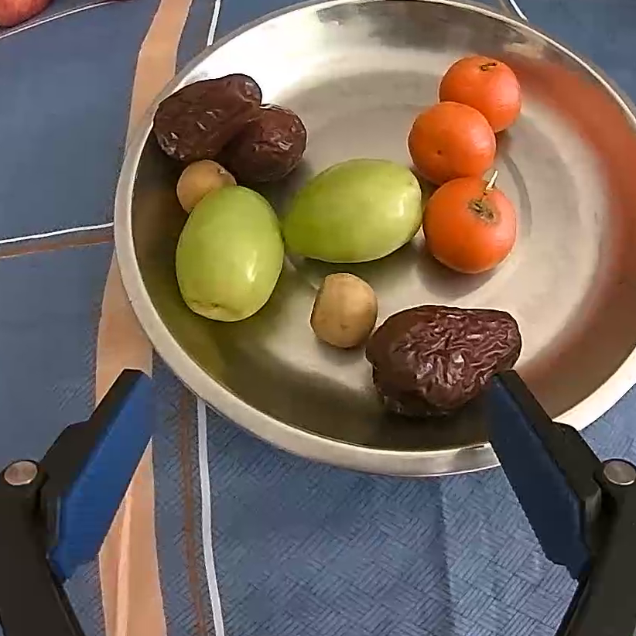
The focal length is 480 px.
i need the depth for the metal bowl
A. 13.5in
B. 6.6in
B. 6.6in

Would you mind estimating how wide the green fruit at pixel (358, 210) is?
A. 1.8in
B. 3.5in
A. 1.8in

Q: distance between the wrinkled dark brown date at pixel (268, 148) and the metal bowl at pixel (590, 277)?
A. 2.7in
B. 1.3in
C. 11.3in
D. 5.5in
D. 5.5in

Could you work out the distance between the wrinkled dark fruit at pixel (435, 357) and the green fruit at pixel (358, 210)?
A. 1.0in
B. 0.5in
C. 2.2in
C. 2.2in

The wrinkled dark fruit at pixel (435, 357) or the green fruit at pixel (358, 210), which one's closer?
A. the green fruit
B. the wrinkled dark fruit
B. the wrinkled dark fruit

